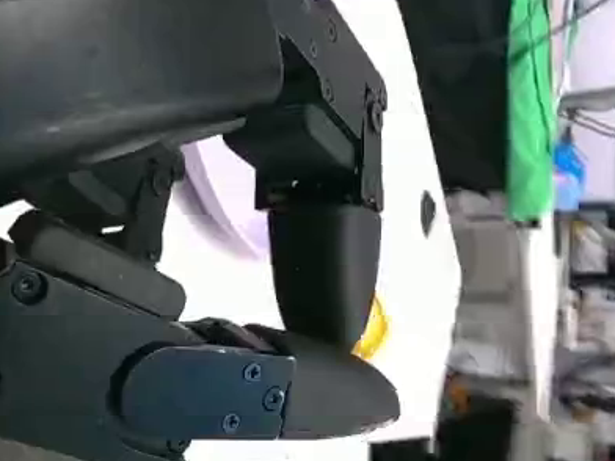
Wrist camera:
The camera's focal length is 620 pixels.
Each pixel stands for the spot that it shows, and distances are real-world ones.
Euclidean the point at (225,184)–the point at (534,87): 734 millimeters.
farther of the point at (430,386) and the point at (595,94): The point at (595,94).
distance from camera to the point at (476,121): 973 millimeters.
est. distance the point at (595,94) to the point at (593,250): 1214 millimeters.
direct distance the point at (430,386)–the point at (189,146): 533 millimeters.
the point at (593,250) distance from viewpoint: 2528 millimeters.
